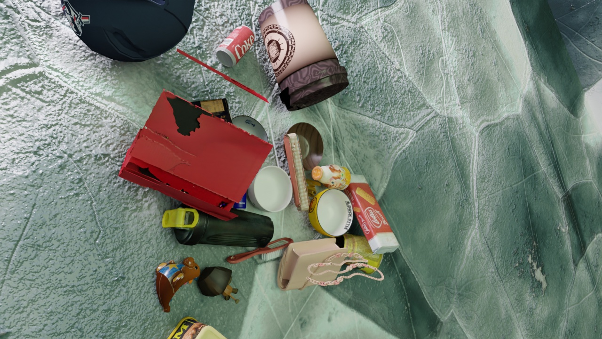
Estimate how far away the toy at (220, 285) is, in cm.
88.9
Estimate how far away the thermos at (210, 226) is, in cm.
88.8
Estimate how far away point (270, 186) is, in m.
0.961
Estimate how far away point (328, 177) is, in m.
1.059
